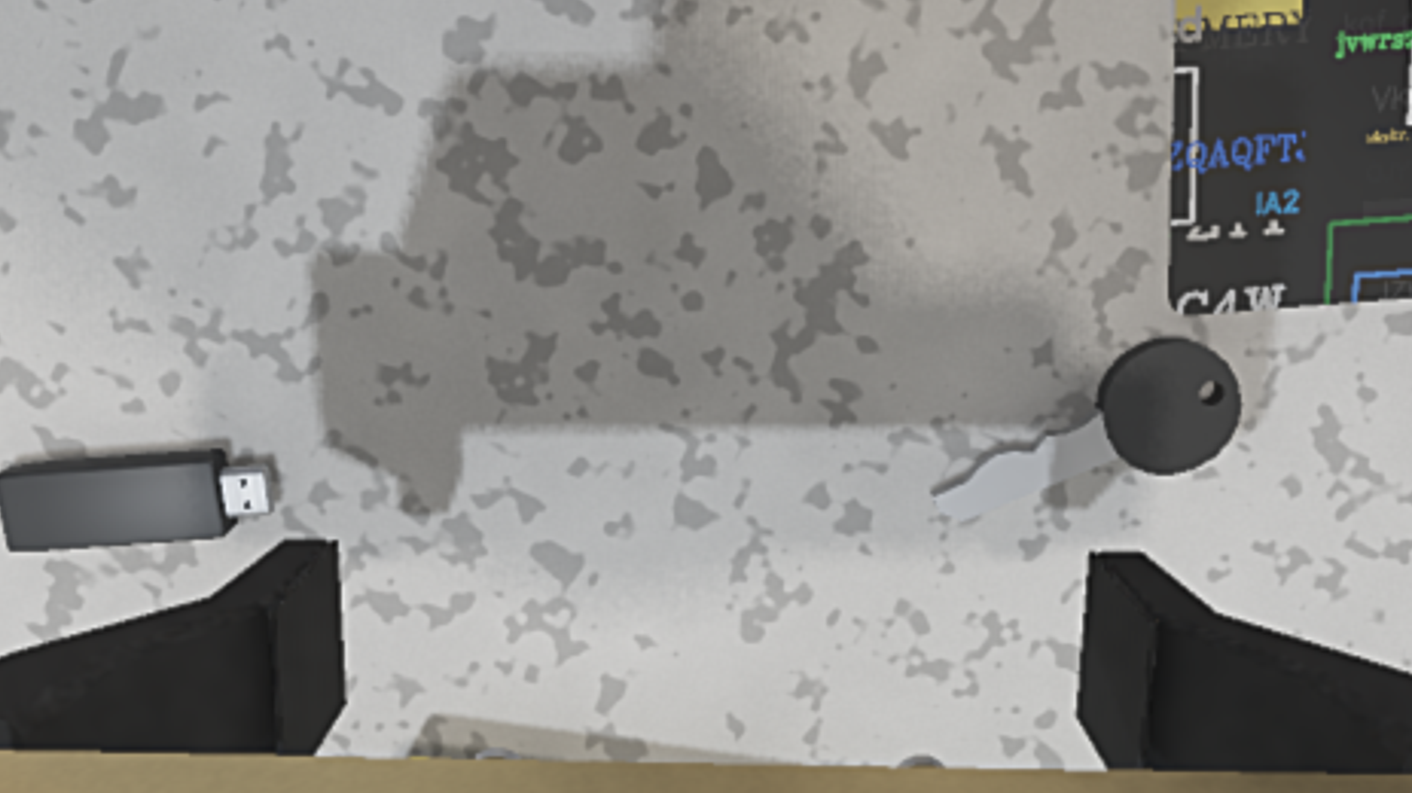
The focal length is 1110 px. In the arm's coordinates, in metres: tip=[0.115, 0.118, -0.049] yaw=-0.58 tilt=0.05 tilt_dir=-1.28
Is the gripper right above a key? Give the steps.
Key: at (1123, 425)
Spot straight below the gripper: (704, 514)
Offset right in the picture ≈ 0.066 m
Offset up in the picture ≈ 0.016 m
Picture right, in the arm's axes = (cos(yaw), sin(yaw)) = (cos(-0.58), sin(-0.58)) = (0.836, -0.548)
Picture up, in the arm's axes = (-sin(yaw), cos(yaw)) = (0.548, 0.836)
Move = offset right × picture right + offset up × picture up = 0.066 × (0.836, -0.548) + 0.016 × (0.548, 0.836) = (0.064, -0.023) m
Target = tip + move = (0.115, 0.118) + (0.064, -0.023) = (0.179, 0.095) m
Length of the move = √(0.064² + (-0.023)²) = 0.068 m
Lined up (within 0.02 m)? 0.068 ≥ 0.02, so no
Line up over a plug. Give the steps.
Plug: at (126, 498)
Spot straight below the gripper: (704, 514)
Offset right in the picture ≈ -0.090 m
Offset up in the picture ≈ 0.004 m
Picture right, in the arm's axes = (cos(yaw), sin(yaw)) = (cos(-0.58), sin(-0.58)) = (0.836, -0.548)
Picture up, in the arm's axes = (-sin(yaw), cos(yaw)) = (0.548, 0.836)
Move = offset right × picture right + offset up × picture up = -0.090 × (0.836, -0.548) + 0.004 × (0.548, 0.836) = (-0.073, 0.053) m
Target = tip + move = (0.115, 0.118) + (-0.073, 0.053) = (0.042, 0.171) m
Length of the move = √((-0.073)² + 0.053²) = 0.090 m
Lined up before the move (within 0.02 m)? 0.090 ≥ 0.02, so no
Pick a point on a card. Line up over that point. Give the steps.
Card: at (1364, 126)
Spot straight below the gripper: (704, 514)
Offset right in the picture ≈ 0.101 m
Offset up in the picture ≈ 0.063 m
Picture right, in the arm's axes = (cos(yaw), sin(yaw)) = (cos(-0.58), sin(-0.58)) = (0.836, -0.548)
Picture up, in the arm's axes = (-sin(yaw), cos(yaw)) = (0.548, 0.836)
Move = offset right × picture right + offset up × picture up = 0.101 × (0.836, -0.548) + 0.063 × (0.548, 0.836) = (0.119, -0.003) m
Target = tip + move = (0.115, 0.118) + (0.119, -0.003) = (0.234, 0.115) m
Length of the move = √(0.119² + (-0.003)²) = 0.119 m
Lined up before the move (within 0.02 m)? 0.119 ≥ 0.02, so no
